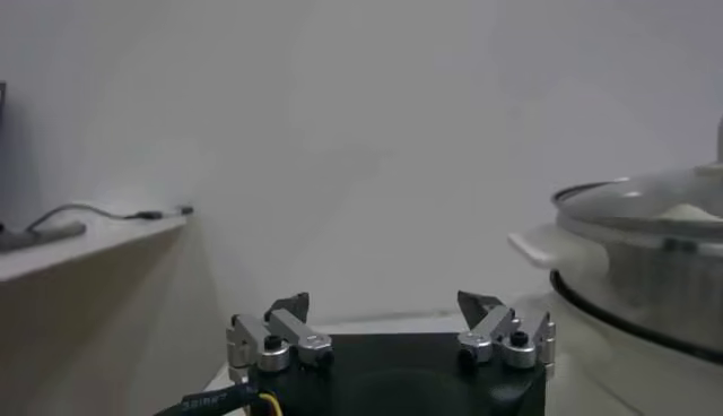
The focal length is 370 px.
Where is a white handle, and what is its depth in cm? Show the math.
Location: (554, 249)
Opposite edges: (517, 233), (606, 272)
Apparent size = sqrt((606 - 517)**2 + (272 - 233)**2) = 97 px
True size ~ 7.3 cm
Depth = focal length * true size / apparent size = 370 * 7.3 / 97 = 27.8 cm
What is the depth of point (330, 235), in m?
0.63
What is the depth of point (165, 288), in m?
0.66
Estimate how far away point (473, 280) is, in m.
0.62
